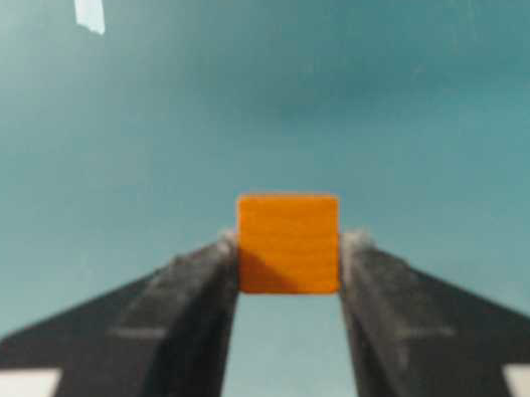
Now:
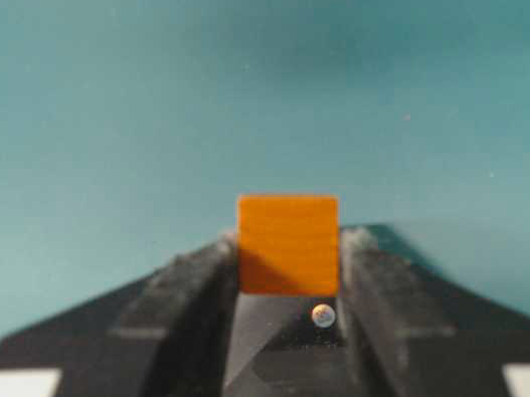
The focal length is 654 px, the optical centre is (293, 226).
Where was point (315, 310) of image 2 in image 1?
out of view
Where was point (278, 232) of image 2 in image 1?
moved
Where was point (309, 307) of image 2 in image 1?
out of view
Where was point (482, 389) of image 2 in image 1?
on the gripper
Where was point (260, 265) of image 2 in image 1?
moved
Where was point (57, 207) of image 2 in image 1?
out of view
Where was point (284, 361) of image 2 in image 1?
out of view
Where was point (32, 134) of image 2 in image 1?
out of view
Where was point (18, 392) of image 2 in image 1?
on the gripper
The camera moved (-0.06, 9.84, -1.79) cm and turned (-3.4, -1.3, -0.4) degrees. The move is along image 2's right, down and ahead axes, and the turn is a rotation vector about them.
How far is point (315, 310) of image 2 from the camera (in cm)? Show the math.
In image 1: out of view, so can't triangulate
Depth ≈ 30.1 cm
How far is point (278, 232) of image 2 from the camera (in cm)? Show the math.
In image 1: it moved, so can't triangulate
Depth ≈ 15.2 cm
